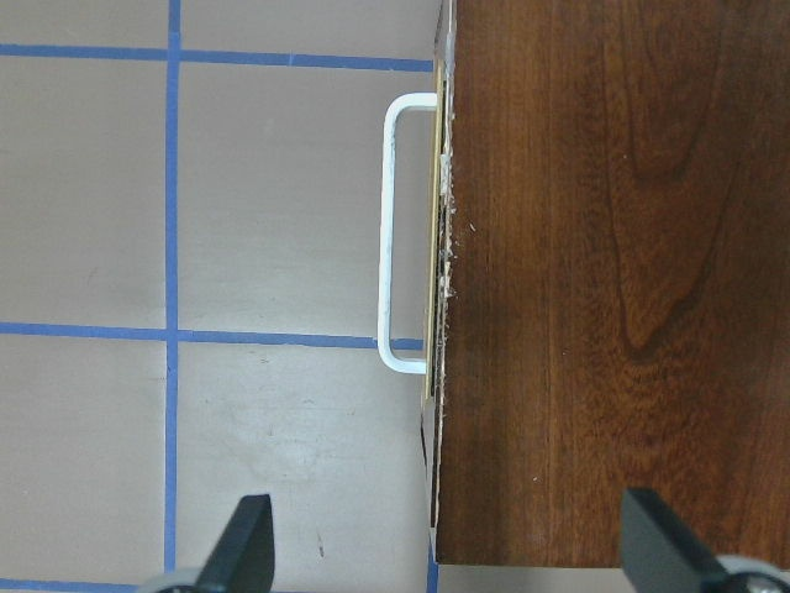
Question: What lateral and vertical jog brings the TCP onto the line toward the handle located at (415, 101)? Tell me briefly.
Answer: Roughly 0.2 inches to the left and 6.0 inches up.

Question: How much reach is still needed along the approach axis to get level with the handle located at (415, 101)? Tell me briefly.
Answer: Looks like 7.6 inches.

